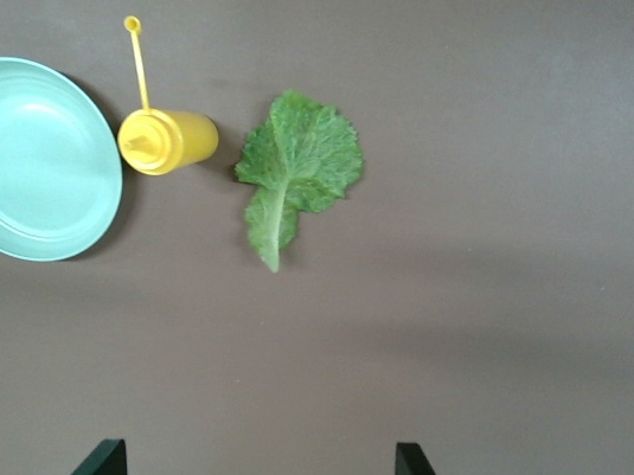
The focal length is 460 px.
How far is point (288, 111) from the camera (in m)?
0.439
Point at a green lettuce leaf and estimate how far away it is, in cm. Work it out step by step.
Pixel: (301, 160)
Edges: (245, 219), (340, 115)
Apparent span = √((340 - 245)² + (219 - 115)²) = 141 px
Physical span ≈ 13.9 cm
Distance = focal length × physical span / apparent span = 460 × 13.9 / 141 = 45.3 cm
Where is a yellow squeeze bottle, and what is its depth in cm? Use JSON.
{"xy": [159, 141], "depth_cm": 32.5}
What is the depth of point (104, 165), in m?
0.472
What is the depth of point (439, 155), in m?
0.463
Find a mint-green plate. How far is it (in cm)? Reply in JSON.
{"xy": [23, 153], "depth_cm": 47.5}
